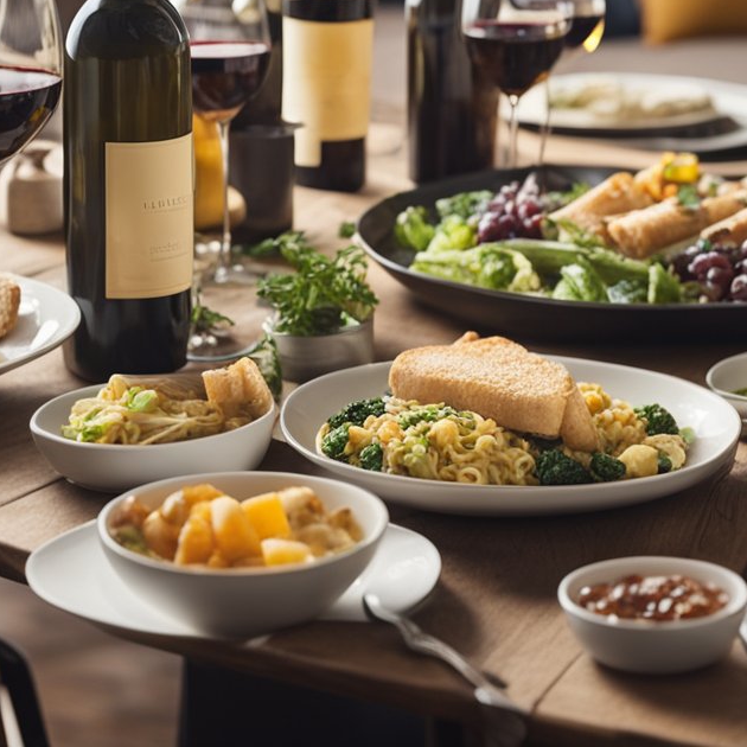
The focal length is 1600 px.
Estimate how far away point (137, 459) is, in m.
1.10
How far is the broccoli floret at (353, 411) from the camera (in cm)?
116.1
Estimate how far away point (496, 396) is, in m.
1.15
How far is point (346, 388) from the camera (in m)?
1.15
